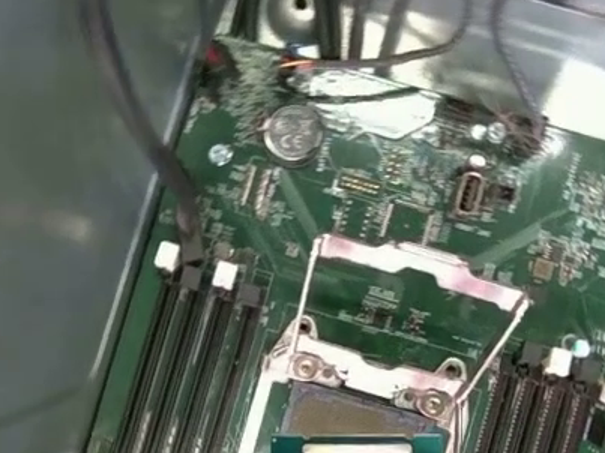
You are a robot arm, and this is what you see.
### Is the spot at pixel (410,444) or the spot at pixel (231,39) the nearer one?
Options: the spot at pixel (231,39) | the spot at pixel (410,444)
the spot at pixel (410,444)

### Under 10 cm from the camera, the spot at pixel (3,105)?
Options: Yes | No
No

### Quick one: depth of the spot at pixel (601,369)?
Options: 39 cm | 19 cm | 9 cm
19 cm

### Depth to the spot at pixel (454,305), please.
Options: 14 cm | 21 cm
21 cm

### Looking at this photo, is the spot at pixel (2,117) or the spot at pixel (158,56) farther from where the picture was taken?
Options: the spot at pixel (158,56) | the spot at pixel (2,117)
the spot at pixel (158,56)

